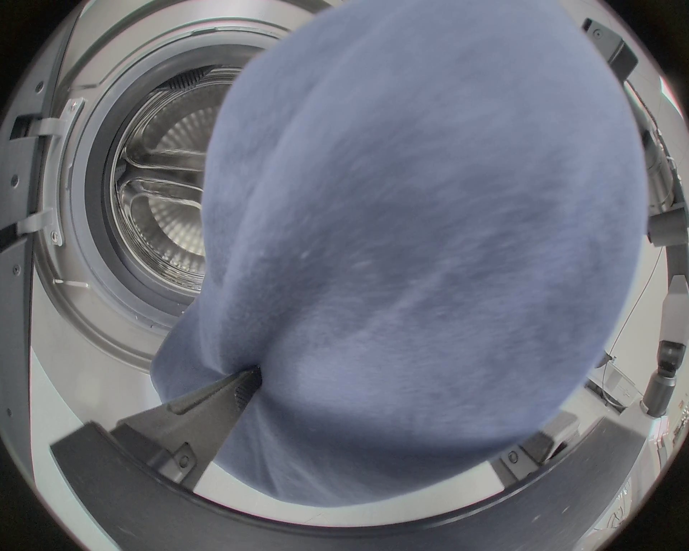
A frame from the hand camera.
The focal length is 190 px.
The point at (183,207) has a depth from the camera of 318 millimetres.
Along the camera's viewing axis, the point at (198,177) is 306 millimetres out.
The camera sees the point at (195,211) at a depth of 335 millimetres.
